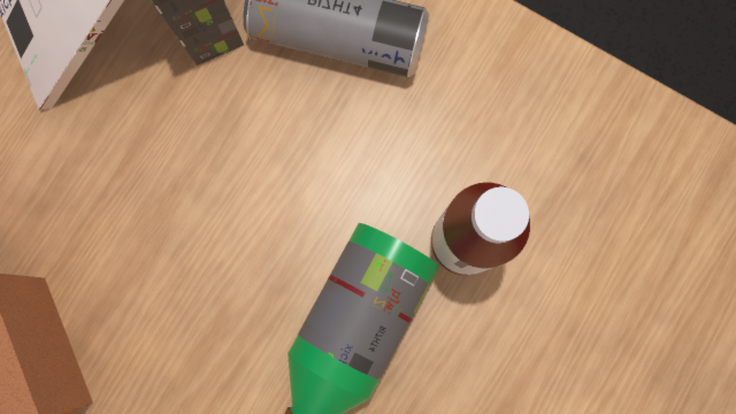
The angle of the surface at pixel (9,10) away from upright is 43 degrees.
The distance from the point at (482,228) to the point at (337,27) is 0.211 m.
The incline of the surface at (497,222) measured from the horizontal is 0 degrees.
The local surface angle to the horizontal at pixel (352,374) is 25 degrees.
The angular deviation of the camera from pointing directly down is 8 degrees.
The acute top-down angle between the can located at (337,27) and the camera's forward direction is 74 degrees.
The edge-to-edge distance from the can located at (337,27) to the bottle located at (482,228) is 0.104 m.
